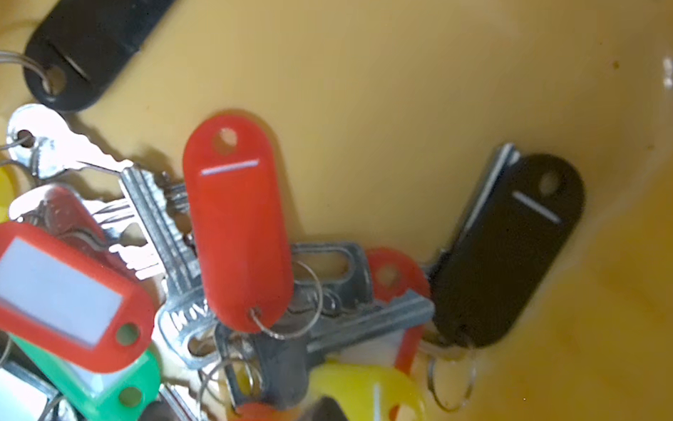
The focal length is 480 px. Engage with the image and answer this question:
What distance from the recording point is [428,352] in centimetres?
13.4

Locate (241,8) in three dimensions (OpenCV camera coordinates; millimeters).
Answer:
(-23, -45, 107)

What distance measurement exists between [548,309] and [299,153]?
0.070m

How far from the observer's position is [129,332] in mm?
118

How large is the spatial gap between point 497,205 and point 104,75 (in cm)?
9.8

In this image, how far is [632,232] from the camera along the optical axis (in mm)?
126

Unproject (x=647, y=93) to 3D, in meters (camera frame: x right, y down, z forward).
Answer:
(0.070, -0.027, 0.125)

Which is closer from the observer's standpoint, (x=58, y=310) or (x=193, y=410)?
(x=58, y=310)

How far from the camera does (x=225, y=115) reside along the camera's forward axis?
11.2 cm

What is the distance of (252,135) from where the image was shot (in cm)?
11.2

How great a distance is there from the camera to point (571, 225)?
0.127 meters

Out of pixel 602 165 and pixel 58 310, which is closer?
pixel 58 310

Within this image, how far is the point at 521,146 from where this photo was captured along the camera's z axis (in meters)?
0.125

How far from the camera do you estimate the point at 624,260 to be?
0.125m

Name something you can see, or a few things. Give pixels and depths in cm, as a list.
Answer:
- keys (177, 263): 11.8 cm
- box (607, 8): 11.8 cm

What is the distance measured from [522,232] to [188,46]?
0.090 meters

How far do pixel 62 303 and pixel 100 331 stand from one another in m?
0.011
